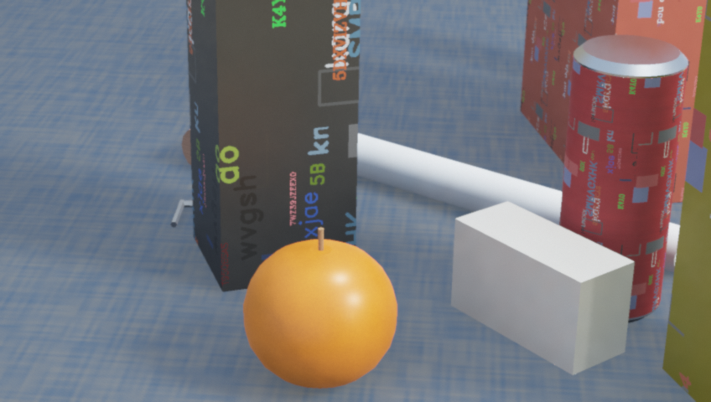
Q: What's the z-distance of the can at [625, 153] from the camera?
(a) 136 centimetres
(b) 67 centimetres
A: (b) 67 centimetres
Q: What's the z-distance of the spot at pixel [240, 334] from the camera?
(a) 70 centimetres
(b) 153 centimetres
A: (a) 70 centimetres
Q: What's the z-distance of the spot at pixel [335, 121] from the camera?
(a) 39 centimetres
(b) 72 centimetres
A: (b) 72 centimetres
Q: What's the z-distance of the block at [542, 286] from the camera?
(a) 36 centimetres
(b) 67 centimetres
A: (b) 67 centimetres
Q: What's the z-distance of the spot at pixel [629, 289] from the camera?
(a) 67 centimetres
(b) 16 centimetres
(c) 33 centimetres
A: (a) 67 centimetres
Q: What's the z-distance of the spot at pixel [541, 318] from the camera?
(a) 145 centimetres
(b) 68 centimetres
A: (b) 68 centimetres
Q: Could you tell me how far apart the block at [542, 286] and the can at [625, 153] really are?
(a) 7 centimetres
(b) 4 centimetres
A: (a) 7 centimetres
